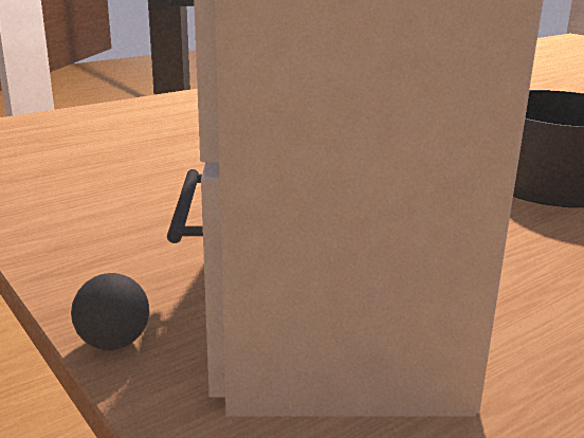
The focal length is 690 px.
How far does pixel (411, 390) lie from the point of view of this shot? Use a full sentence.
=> Pixel (411, 390) has a depth from the camera of 447 mm.
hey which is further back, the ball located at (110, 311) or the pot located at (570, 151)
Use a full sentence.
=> Comparing how far the ball located at (110, 311) and the pot located at (570, 151) are from the camera, the farther is the pot.
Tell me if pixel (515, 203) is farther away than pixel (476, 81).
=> yes
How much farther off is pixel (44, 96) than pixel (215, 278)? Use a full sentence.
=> Measured from the camera, pixel (44, 96) sits behind pixel (215, 278) by 2122 mm.
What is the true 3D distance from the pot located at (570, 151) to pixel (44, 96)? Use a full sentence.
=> Measured point to point, the pot located at (570, 151) and pixel (44, 96) are 2201 mm apart.
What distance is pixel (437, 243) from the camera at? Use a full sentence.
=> Pixel (437, 243) has a depth from the camera of 404 mm.
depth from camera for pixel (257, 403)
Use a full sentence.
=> Pixel (257, 403) sits 448 mm from the camera.
